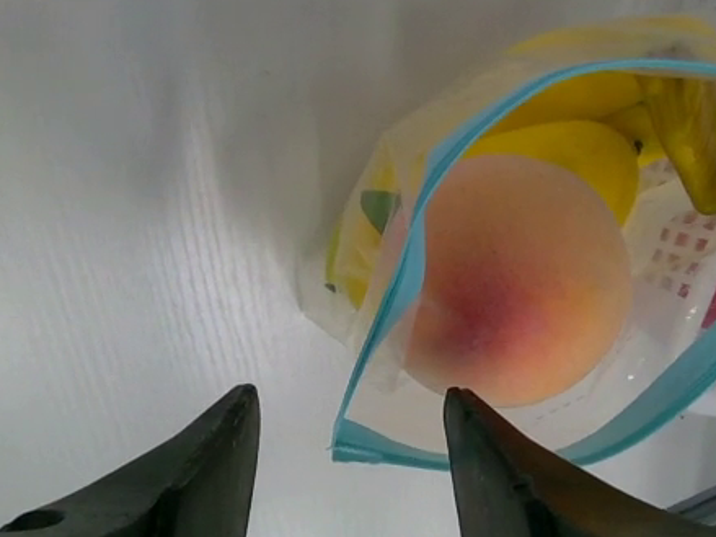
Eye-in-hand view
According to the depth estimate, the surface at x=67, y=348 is 10.5 inches from the camera.
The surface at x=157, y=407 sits 11.5 inches from the camera.
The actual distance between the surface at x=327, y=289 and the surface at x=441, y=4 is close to 5.5 inches.
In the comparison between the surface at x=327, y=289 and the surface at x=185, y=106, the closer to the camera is the surface at x=185, y=106.
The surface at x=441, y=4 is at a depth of 11.5 inches.
